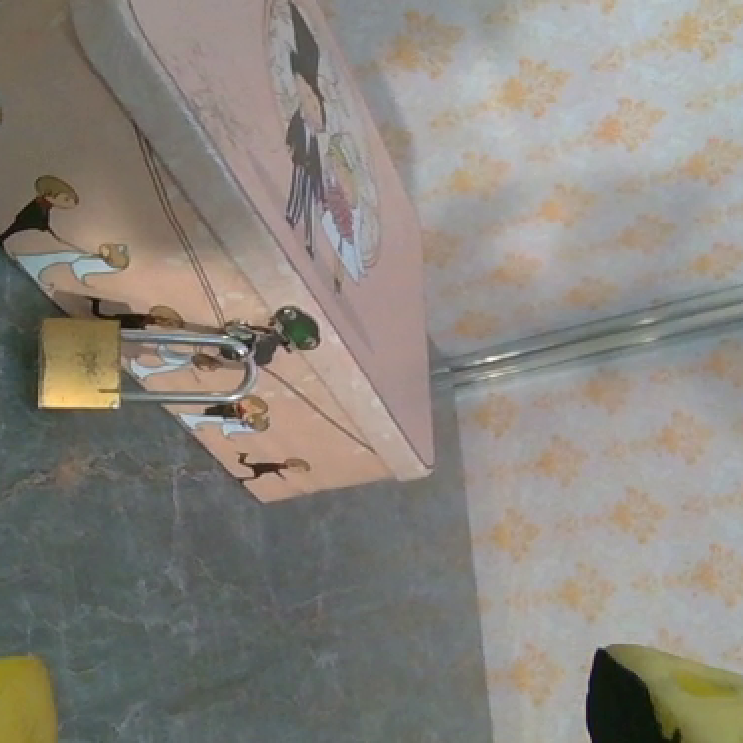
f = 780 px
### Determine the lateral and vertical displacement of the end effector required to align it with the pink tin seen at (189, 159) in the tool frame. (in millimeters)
39 left; 37 up

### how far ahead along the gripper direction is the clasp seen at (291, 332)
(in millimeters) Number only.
185

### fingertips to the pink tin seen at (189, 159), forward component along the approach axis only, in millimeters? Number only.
156

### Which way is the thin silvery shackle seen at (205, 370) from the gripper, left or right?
left

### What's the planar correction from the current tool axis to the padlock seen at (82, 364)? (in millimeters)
79 left; 27 down

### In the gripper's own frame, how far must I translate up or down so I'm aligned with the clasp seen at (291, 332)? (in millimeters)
25 down

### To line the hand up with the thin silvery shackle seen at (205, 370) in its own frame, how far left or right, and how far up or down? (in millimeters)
47 left; 47 down

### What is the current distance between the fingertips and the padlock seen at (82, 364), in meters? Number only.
0.180

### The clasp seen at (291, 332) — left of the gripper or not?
yep

